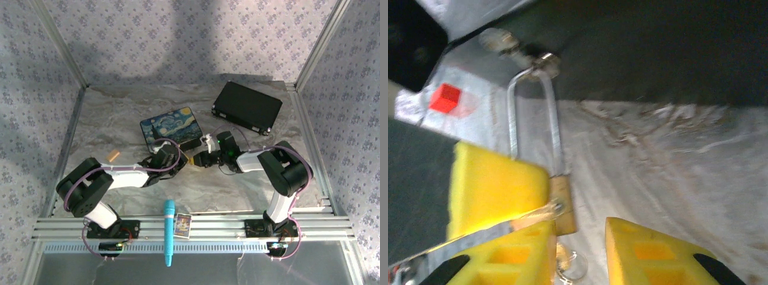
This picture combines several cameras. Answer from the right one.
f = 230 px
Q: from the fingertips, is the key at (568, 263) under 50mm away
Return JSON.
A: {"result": false}
